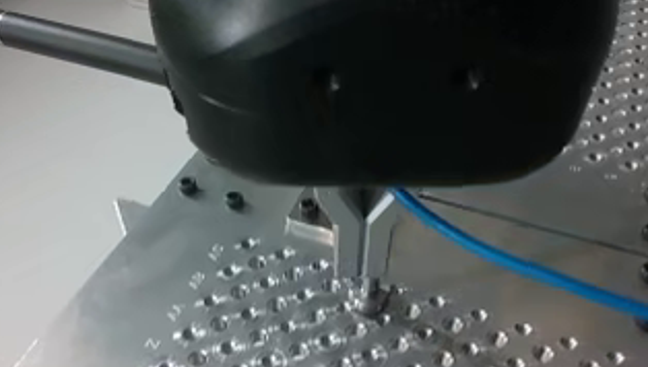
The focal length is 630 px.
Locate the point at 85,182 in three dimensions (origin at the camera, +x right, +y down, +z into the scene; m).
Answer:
(-0.523, -0.002, 1.372)

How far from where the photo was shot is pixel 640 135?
1.290 ft

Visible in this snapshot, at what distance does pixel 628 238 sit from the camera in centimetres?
32.9

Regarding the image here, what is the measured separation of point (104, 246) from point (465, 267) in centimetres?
106.2

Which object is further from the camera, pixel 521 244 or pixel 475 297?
pixel 521 244

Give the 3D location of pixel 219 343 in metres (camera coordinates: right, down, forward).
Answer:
(-0.047, 0.072, 0.277)

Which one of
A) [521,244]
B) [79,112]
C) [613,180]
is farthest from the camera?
[79,112]

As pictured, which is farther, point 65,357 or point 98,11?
point 98,11

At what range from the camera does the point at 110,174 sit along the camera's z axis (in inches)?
54.84

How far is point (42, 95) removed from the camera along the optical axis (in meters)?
1.60

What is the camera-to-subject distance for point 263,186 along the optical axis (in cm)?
35.4

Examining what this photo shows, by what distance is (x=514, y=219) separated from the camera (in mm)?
338

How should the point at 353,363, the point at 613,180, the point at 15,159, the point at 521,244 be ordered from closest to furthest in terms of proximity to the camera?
the point at 353,363
the point at 521,244
the point at 613,180
the point at 15,159

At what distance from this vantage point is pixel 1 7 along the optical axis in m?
1.92

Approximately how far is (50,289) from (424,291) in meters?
1.04

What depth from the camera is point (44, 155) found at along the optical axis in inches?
56.40

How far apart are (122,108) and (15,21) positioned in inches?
41.69

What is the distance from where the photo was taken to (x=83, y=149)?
1.45 m

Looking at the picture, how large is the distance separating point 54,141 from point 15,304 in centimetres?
46.9

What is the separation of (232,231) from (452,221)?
0.12 m

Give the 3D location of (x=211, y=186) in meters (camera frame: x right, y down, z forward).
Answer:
(-0.064, 0.002, 0.354)

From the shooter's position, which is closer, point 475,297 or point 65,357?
point 65,357

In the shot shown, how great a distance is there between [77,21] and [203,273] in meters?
1.77
